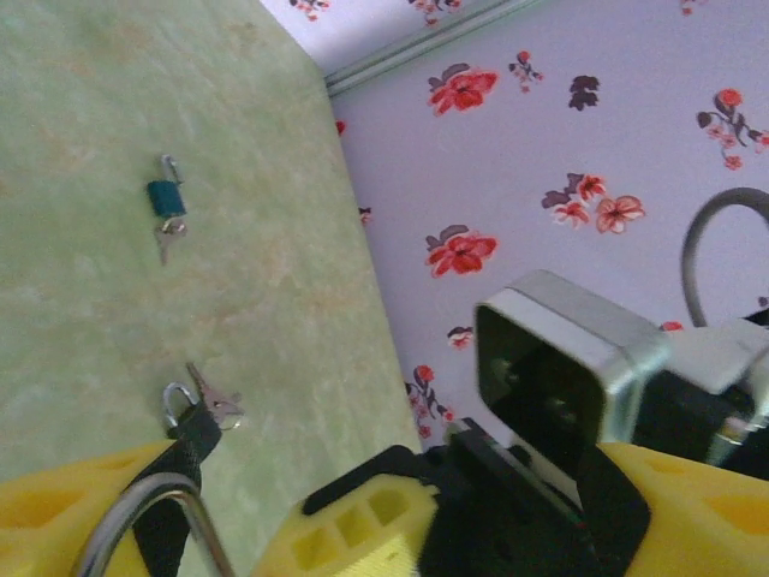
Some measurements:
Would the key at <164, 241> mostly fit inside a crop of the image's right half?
no
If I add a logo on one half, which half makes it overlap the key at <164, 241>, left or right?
left
